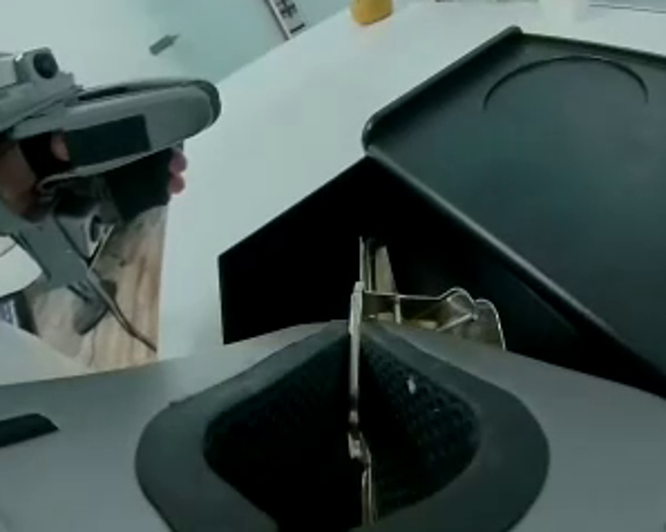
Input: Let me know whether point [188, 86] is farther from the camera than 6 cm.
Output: Yes.
